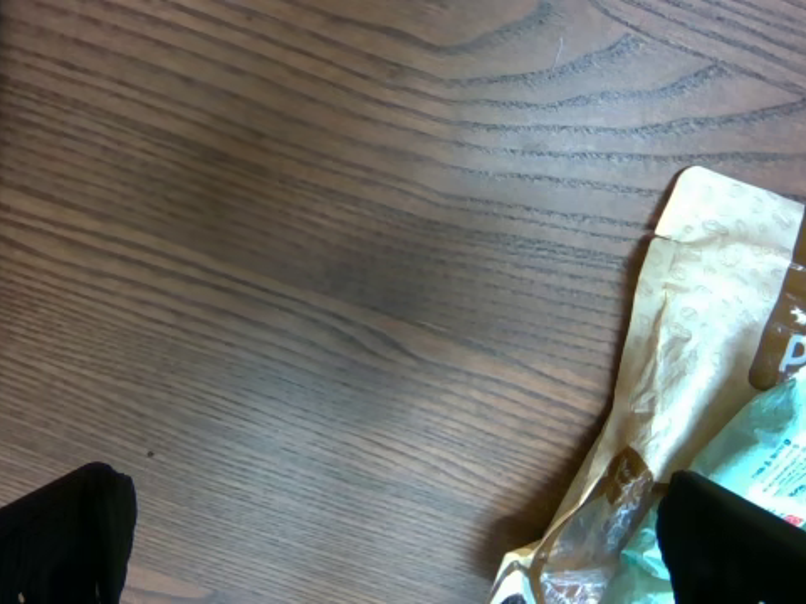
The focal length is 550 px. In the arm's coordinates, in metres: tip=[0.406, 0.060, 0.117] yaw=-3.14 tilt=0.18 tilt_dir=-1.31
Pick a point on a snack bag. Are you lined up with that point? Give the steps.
Snack bag: at (776, 294)
Spot straight below the gripper: (400, 302)
Error right in the image ≈ 0.131 m
Error up in the image ≈ 0.012 m
Image right, in the arm's axes = (cos(yaw), sin(yaw)) = (cos(-3.14), sin(-3.14)) = (-1.000, -0.002)
Image up, in the arm's axes = (-sin(yaw), cos(yaw)) = (0.002, -1.000)
Move = error right × image right + error up × image up = 0.131 × (-1.000, -0.002) + 0.012 × (0.002, -1.000) = (-0.131, -0.012) m
New position = tip + move = (0.406, 0.060) + (-0.131, -0.012) = (0.275, 0.048) m
Length of the move = √((-0.131)² + (-0.012)²) = 0.132 m
Lined up (within 0.02 m)? 0.132 ≥ 0.02, so no
